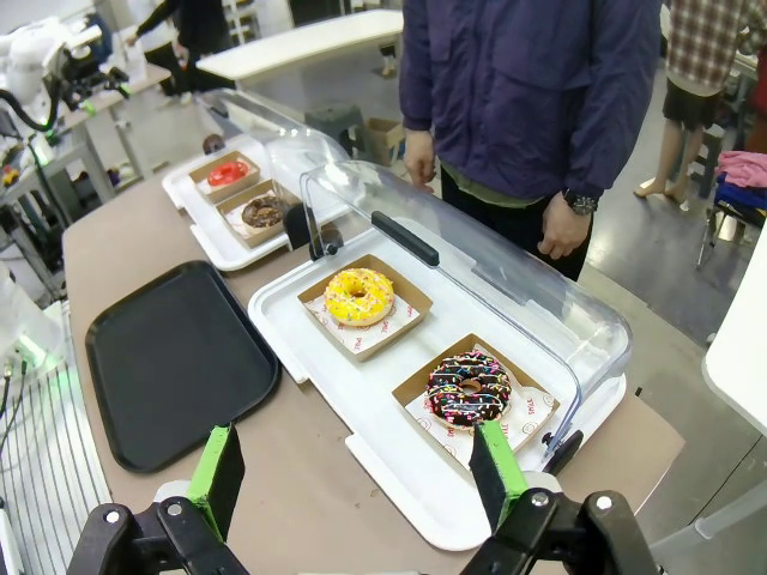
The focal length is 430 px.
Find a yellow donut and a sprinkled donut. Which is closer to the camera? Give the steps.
Yellow donut: pixel (357, 294), depth: about 58.8 cm
Sprinkled donut: pixel (470, 386), depth: about 45.8 cm
Compare the depths: 45.8 < 58.8
Closer: sprinkled donut
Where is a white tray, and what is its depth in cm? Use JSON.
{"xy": [427, 484], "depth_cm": 42.1}
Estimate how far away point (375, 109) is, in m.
2.700
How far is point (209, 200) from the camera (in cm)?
84.8
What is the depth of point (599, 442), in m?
0.432
